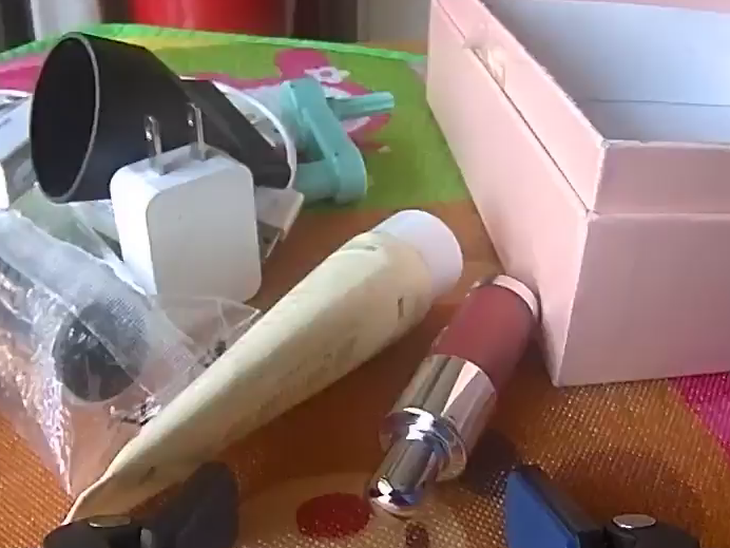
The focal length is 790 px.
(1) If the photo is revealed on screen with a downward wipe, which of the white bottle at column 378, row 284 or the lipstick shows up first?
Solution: the white bottle
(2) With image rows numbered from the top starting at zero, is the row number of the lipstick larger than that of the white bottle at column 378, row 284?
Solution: yes
